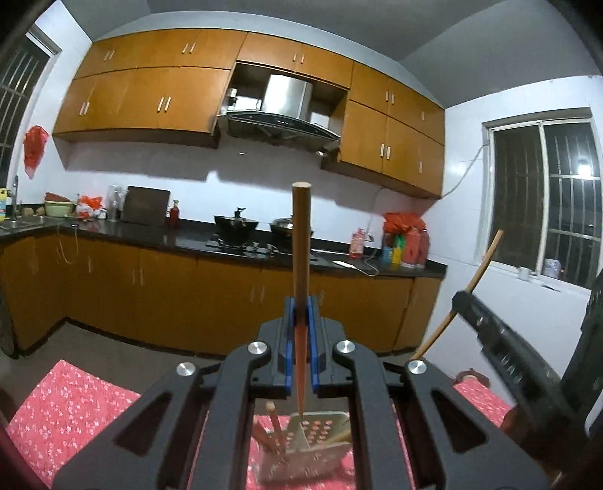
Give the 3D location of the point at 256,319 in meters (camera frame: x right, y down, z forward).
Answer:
(-0.274, 0.456, 1.381)

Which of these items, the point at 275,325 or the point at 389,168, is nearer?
the point at 275,325

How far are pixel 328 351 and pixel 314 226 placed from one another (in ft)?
6.31

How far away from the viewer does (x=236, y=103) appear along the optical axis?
1.63 meters

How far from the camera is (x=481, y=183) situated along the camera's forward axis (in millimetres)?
1440

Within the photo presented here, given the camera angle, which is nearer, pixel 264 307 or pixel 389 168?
pixel 264 307

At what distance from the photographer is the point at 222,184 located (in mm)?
1740

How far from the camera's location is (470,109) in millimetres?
1456

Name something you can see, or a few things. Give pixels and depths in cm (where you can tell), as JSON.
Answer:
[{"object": "barred window", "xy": [546, 196]}, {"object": "white perforated holder", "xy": [313, 453]}, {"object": "red floral cloth", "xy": [68, 407]}, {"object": "range hood", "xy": [279, 120], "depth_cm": 135.1}, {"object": "wooden chopstick", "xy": [301, 245], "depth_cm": 8.9}, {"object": "dark kitchen counter", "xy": [150, 233], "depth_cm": 131.9}]

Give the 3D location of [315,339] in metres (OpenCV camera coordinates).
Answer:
(0.006, 0.038, 0.089)

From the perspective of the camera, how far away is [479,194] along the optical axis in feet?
4.81

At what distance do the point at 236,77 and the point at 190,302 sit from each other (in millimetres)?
1705

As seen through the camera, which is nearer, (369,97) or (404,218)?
(369,97)

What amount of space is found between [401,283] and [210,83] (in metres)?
2.03

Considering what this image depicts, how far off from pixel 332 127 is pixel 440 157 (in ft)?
3.62

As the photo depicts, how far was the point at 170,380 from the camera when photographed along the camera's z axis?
0.187ft

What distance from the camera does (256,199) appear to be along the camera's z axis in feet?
6.00

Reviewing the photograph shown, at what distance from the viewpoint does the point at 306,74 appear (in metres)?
1.40
